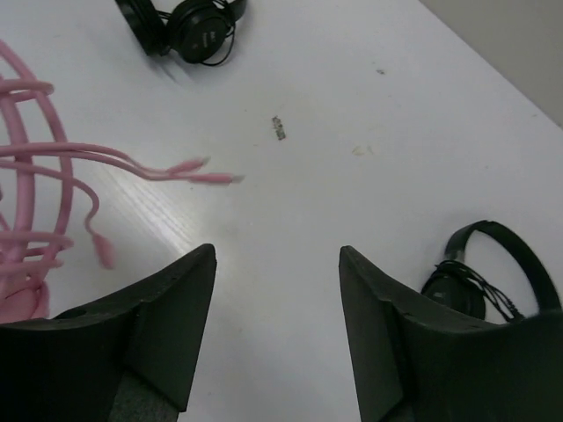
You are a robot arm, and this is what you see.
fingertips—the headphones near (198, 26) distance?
314 millimeters
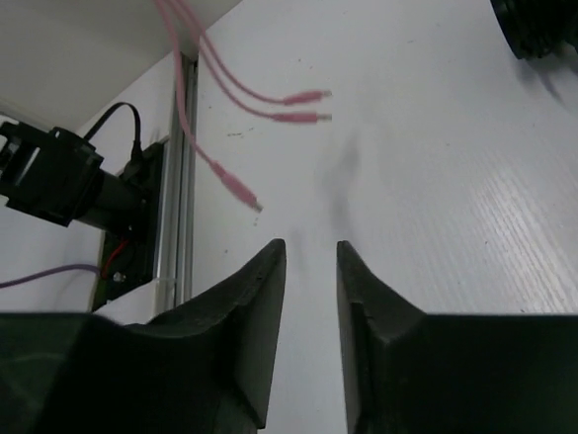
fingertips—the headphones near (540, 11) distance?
202 millimeters
